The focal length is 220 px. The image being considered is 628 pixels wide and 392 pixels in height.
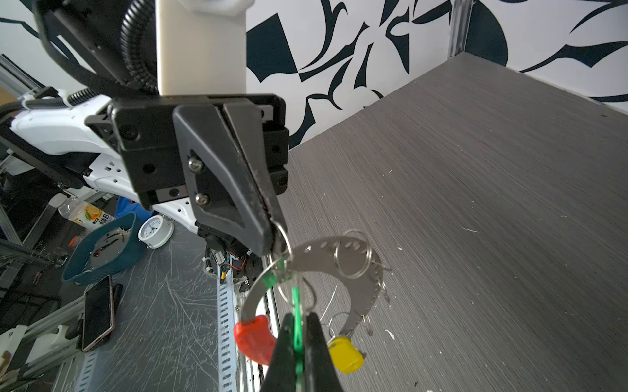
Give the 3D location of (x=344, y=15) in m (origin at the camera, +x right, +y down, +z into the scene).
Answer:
(0.114, -0.433, 0.555)

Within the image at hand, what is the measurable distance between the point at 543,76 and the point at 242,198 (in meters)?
0.766

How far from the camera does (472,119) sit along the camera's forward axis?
1.633 ft

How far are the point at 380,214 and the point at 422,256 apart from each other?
106mm

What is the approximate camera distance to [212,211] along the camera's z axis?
0.126 metres

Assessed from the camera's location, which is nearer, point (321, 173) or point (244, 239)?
point (244, 239)

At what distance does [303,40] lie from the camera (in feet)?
1.858

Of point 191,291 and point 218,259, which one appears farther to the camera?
point 191,291

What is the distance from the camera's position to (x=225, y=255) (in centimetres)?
51.1

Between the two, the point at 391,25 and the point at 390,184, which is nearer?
the point at 390,184

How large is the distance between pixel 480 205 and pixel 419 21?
522 mm

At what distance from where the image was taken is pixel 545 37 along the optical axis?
1.561 feet

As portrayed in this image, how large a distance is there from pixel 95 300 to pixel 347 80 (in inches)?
35.80

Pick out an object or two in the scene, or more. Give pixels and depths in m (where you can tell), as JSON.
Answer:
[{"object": "yellow key", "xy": [345, 353]}, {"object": "keyring", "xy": [285, 237]}, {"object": "pale perforated strip", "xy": [325, 254], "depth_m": 0.095}, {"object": "green key", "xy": [296, 302]}]

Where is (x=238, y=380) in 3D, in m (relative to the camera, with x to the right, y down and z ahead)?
(-0.104, 0.295, 0.380)

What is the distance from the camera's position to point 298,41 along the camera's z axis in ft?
1.856

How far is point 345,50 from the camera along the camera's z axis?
610 millimetres

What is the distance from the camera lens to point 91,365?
51.1 centimetres
